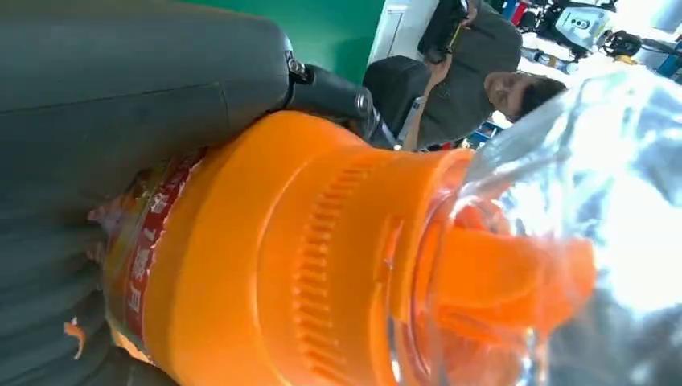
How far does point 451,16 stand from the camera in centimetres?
99.5

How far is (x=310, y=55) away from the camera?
20.32 inches

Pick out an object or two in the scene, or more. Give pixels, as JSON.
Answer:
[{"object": "bottle", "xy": [305, 265]}]
